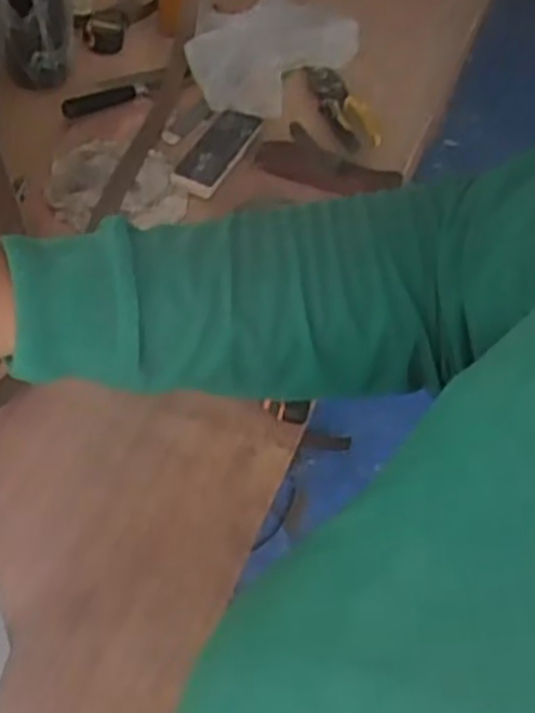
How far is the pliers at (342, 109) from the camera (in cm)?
123.4
